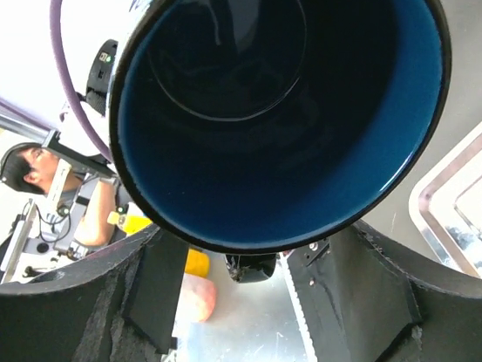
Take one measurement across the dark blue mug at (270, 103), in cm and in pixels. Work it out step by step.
Real span ~ 8.2 cm
Edges: (109, 103), (443, 103)
Span in pixels = 443 - 109 = 334 px
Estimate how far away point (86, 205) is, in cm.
79.0
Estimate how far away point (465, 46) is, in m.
0.44
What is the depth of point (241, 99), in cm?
14.3
